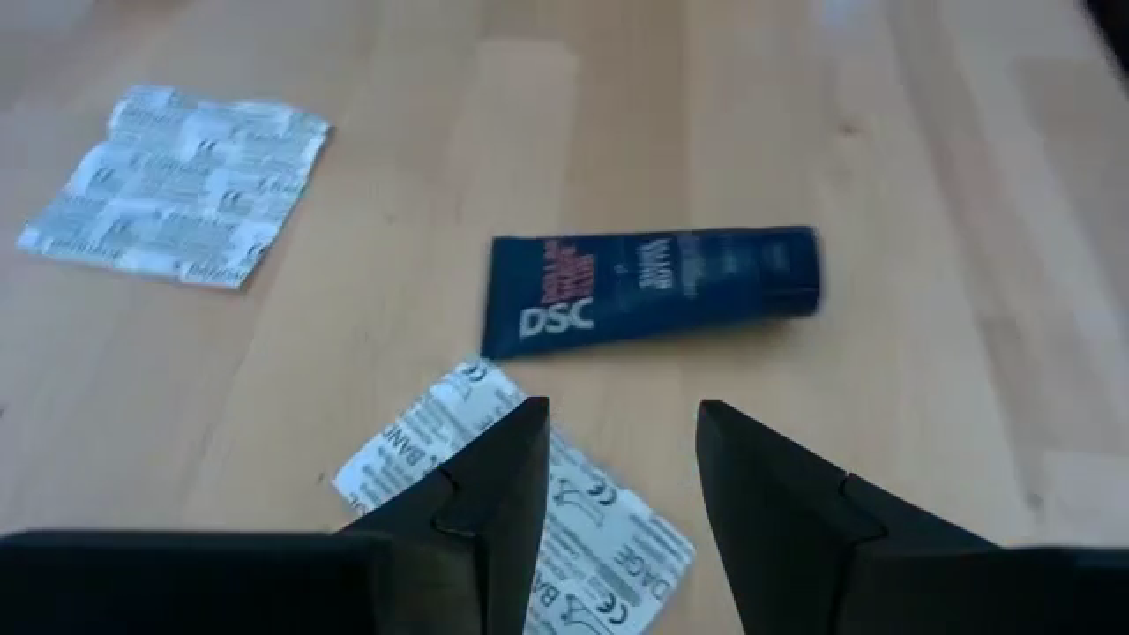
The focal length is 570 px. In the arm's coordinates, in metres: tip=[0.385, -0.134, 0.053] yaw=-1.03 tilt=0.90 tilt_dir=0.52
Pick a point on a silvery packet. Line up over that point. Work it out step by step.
Silvery packet: at (602, 542)
Going straight down, the gripper lands at: (601, 500)
Offset right in the image ≈ 0.001 m
Offset up in the image ≈ -0.011 m
Image right, in the arm's axes = (cos(yaw), sin(yaw)) = (cos(-1.03), sin(-1.03)) = (0.515, -0.857)
Image up, in the arm's axes = (-sin(yaw), cos(yaw)) = (0.857, 0.515)
Move = offset right * image right + offset up * image up = 0.001 * (0.515, -0.857) + (-0.011) * (0.857, 0.515) = (-0.009, -0.007) m
New position = tip + move = (0.385, -0.134) + (-0.009, -0.007) = (0.376, -0.141) m
Distance to move = sqrt((-0.009)^2 + (-0.007)^2) = 0.011 m
Lined up before the move (within 0.02 m)? 0.011 < 0.02, so yes
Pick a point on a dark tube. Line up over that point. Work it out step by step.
Dark tube: at (653, 291)
Going straight down, the gripper lands at: (601, 500)
Offset right in the image ≈ 0.016 m
Offset up in the image ≈ 0.056 m
Image right, in the arm's axes = (cos(yaw), sin(yaw)) = (cos(-1.03), sin(-1.03)) = (0.515, -0.857)
Image up, in the arm's axes = (-sin(yaw), cos(yaw)) = (0.857, 0.515)
Move = offset right * image right + offset up * image up = 0.016 * (0.515, -0.857) + 0.056 * (0.857, 0.515) = (0.056, 0.015) m
New position = tip + move = (0.385, -0.134) + (0.056, 0.015) = (0.441, -0.119) m
Distance to move = sqrt(0.056^2 + 0.015^2) = 0.058 m
Lined up before the move (within 0.02 m)? 0.058 >= 0.02, so no
